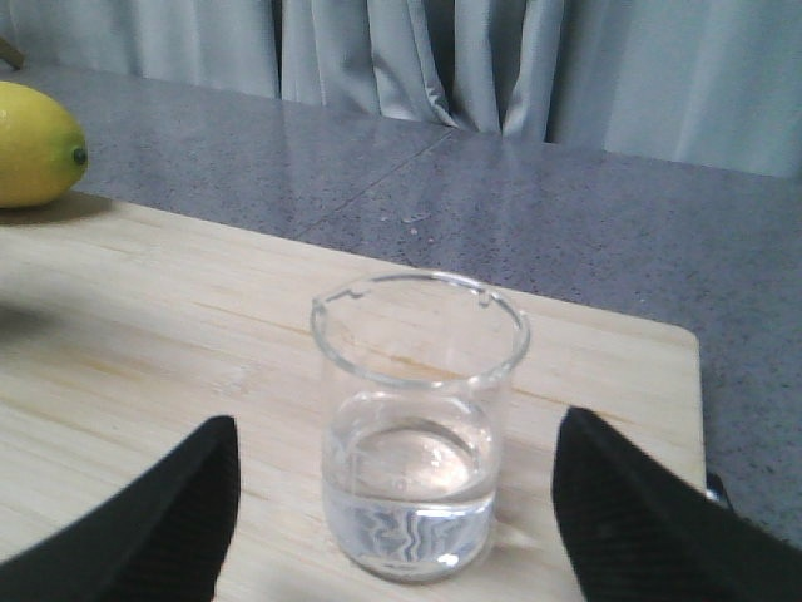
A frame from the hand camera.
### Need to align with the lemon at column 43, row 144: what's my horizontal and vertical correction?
17.1 centimeters left and 3.1 centimeters up should do it.

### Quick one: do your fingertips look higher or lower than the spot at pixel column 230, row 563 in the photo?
The fingertips are higher in the photo.

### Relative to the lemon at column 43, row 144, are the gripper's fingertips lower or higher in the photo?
In the photo, the gripper's fingertips appear lower than the lemon at column 43, row 144.

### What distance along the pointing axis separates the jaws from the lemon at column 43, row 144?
20.6 centimeters along the approach axis.

